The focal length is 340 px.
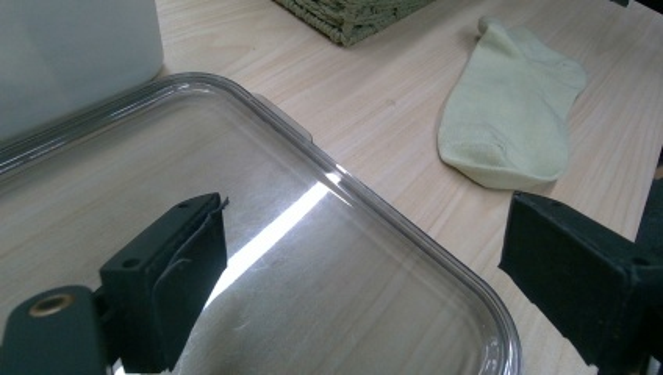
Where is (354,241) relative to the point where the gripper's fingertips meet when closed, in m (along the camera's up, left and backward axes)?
(-0.017, 0.000, -0.035)

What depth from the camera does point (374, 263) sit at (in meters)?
0.144

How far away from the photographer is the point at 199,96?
0.577 ft

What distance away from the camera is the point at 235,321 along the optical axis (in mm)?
121

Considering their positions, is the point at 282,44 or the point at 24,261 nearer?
the point at 24,261

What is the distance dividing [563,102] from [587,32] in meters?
0.133

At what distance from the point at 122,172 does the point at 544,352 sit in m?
0.191

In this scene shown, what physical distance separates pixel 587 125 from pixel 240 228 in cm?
24.1

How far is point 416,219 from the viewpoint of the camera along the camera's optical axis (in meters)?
0.161

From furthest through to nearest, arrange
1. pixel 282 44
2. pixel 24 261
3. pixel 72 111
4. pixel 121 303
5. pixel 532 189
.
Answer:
pixel 282 44 > pixel 532 189 > pixel 72 111 > pixel 24 261 > pixel 121 303

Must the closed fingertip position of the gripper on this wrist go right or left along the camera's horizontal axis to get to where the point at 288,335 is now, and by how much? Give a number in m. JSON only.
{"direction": "left", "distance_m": 0.026}

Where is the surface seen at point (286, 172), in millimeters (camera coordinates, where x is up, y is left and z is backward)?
(7, 21, -161)

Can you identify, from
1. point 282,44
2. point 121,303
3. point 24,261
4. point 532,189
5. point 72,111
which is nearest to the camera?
point 121,303

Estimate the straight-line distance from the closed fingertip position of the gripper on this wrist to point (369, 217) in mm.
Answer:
45

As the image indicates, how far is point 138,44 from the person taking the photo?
15.3 centimetres

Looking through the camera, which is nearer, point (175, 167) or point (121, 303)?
point (121, 303)

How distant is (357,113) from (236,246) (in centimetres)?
10.2

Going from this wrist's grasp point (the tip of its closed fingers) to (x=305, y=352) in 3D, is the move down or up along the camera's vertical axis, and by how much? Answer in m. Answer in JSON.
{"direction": "down", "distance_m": 0.052}

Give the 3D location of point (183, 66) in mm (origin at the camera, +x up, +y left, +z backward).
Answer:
(67, 82, -188)

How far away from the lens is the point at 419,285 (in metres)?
0.142

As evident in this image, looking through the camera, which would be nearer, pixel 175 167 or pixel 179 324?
pixel 179 324

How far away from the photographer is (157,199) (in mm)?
140

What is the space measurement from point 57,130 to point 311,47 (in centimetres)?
14.5

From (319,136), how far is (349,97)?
0.124ft

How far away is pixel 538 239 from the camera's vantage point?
7.3 centimetres

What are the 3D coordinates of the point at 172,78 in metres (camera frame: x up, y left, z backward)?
(0.057, 0.083, -0.178)

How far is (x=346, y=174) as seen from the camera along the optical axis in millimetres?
167
